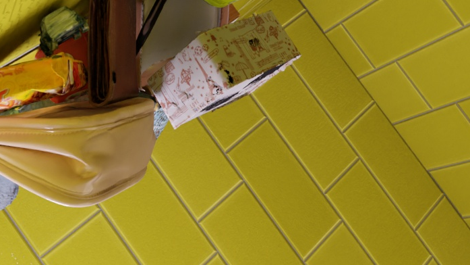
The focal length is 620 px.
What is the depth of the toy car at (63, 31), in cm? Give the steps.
Opposite edges: (39, 48), (84, 18)
Actual size ≈ 5.3 cm
Size in the image = √((84 − 39)² + (48 − 18)²) = 54 px
Depth = focal length × actual size / size in the image = 620 × 5.3 / 54 = 60.9 cm
